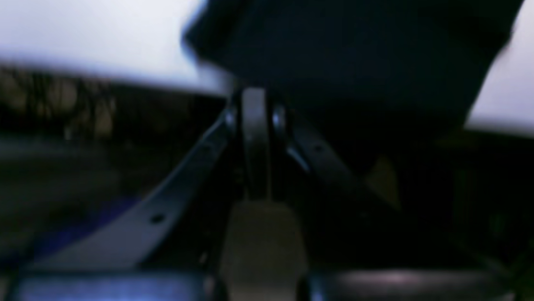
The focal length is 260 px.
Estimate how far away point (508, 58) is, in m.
0.187
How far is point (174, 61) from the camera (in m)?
0.169
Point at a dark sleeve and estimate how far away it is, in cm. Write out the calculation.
Position in the image: (365, 28)
Endpoints: (188, 48), (503, 48)
Size in the image = 503 - 188 = 315 px
Physical size ~ 22.1 cm
Depth = focal length * physical size / size in the image = 260 * 22.1 / 315 = 18.2 cm
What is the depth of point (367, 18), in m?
0.182
